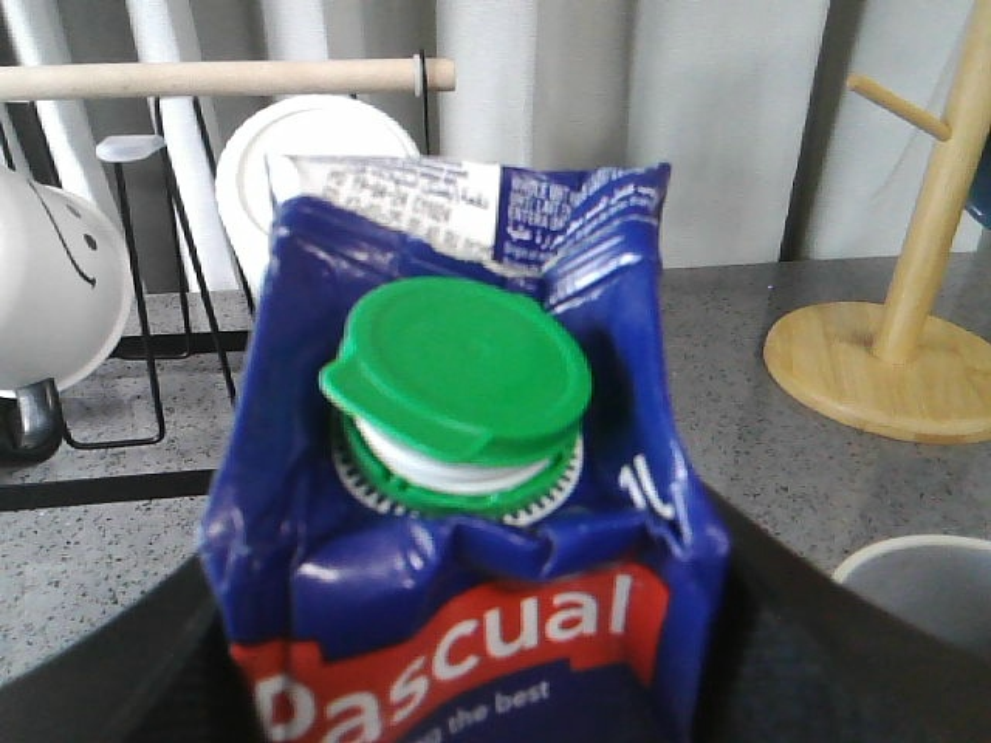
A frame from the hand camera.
Am I, at my fingertips, closer than 2.7cm to the green cap at (x=456, y=364)? Yes or no?
Answer: no
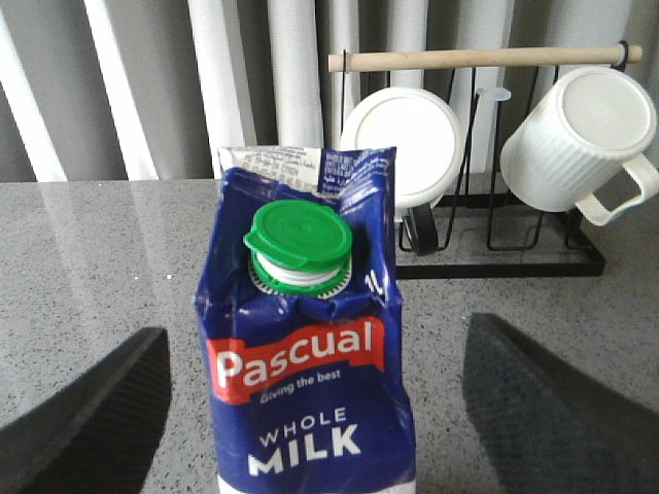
Am I, at my fingertips, closer than 20cm to the black rack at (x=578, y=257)? Yes or no?
Answer: no
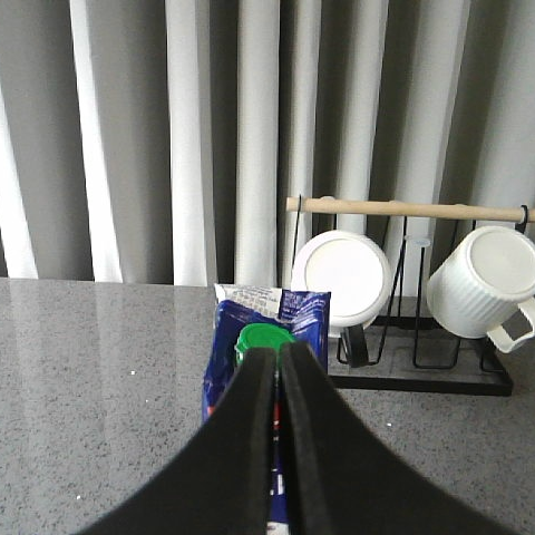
Am I, at my fingertips, closer than 10cm to the green cap? Yes or no?
Answer: no
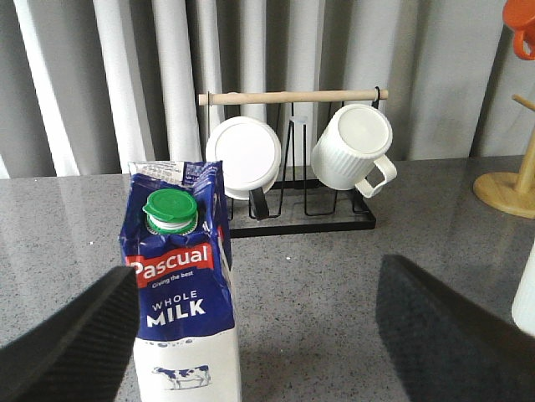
Am I, at my fingertips, closer than 8.8cm to the green cap? Yes or no?
Answer: no
